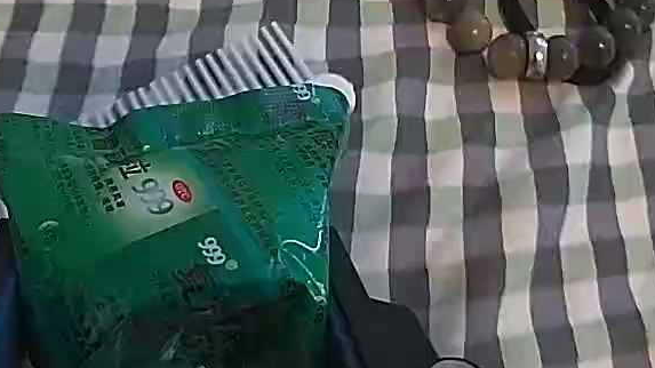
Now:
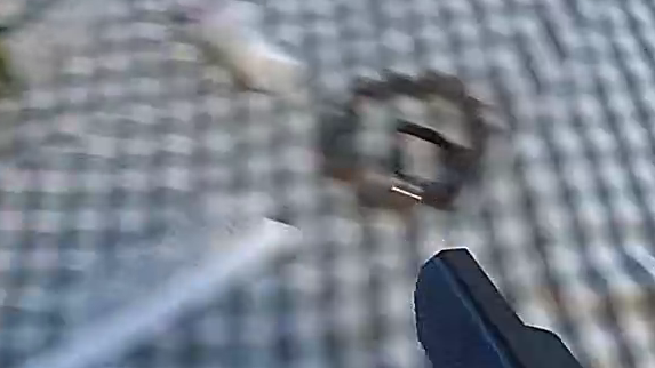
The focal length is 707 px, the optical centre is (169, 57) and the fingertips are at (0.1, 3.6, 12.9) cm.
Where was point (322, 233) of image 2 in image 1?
[404, 103]
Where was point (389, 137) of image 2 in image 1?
out of view
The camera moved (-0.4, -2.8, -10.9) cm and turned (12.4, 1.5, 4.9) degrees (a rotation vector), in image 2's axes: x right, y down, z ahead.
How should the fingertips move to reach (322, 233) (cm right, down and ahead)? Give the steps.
Match in image 1: (404, 103)
Lens distortion: small
With the camera's turn undone = (404, 103) rotated by (-12.4, -1.5, -4.9) degrees = (401, 240)
Parallax in x = 401 - 322 = 79 px
Pixels from centre = 401 - 169 = 232 px
Depth = (focal length * move right - pixels from centre * move ahead) / parallax = (707 * (-0.4) - 232 * (-10.9)) / 79 = (-282.8 - (-2528.8)) / 79 = 2246 / 79 = 28.4 cm
Right of the camera: about 6.4 cm
Down from the camera: about 7.4 cm
From the fingertips = (right, down, depth) - fingertips = (6.4, 7.4, 28.4) - (0.1, 3.6, 12.9) = (6.3, 3.8, 15.5) cm
If I closed now, would that point be between the fingertips? no
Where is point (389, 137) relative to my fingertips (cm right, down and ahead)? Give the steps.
Match in image 1: out of view, so can't triangulate
Estimated depth: about 30.4 cm
Right of the camera: about 9.9 cm
Down from the camera: about 3.5 cm
From the fingertips = (right, down, depth) - fingertips = (9.9, 3.5, 30.4) - (0.1, 3.6, 12.9) = (9.8, -0.1, 17.5) cm
If I closed now, would that point be between the fingertips? no
